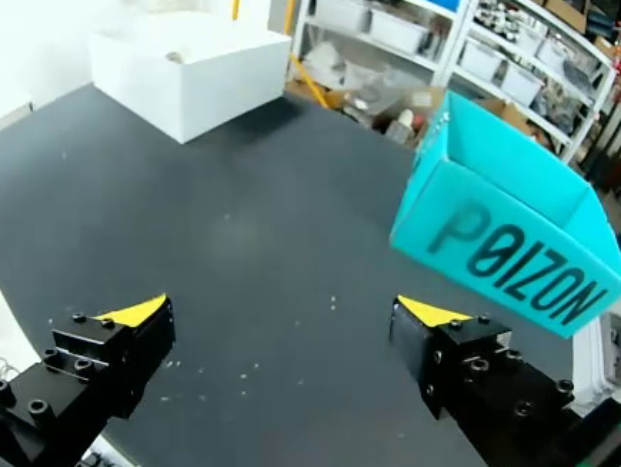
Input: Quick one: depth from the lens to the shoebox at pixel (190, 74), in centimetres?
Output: 37.7 centimetres
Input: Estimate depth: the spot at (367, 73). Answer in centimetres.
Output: 203.6 centimetres
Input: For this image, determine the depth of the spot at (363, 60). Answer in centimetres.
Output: 216.6 centimetres
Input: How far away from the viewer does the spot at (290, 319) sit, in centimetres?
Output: 31.6 centimetres
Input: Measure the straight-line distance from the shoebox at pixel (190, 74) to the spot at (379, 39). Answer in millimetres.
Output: 1978 millimetres
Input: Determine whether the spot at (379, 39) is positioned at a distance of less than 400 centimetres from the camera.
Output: yes
